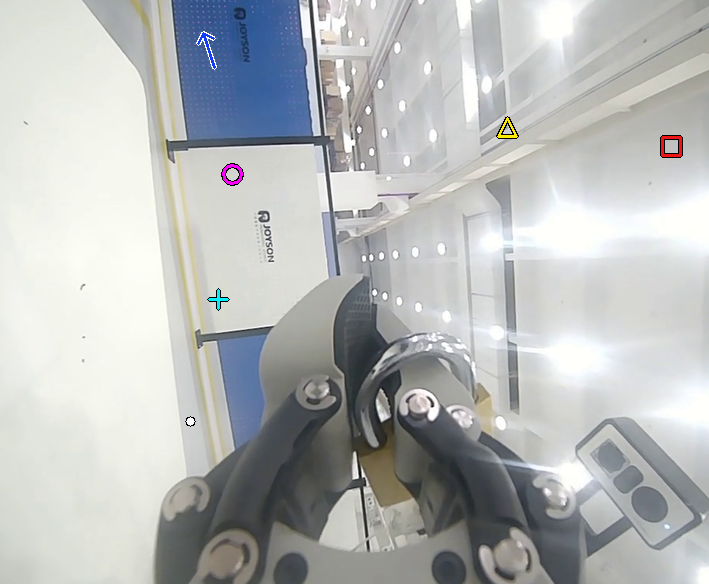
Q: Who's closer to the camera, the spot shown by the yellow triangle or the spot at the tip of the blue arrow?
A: The spot at the tip of the blue arrow.
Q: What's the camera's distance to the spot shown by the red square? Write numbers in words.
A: Two hundred eighty-nine centimetres.
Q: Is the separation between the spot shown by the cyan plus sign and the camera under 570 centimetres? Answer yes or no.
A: Yes.
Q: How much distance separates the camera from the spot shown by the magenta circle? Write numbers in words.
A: Two hundred eighty-nine centimetres.
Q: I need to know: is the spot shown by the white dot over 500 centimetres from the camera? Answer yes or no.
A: No.
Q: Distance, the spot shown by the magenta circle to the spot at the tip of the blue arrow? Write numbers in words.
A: Ninety-seven centimetres.
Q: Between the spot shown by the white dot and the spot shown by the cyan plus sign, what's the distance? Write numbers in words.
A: Ninety-three centimetres.
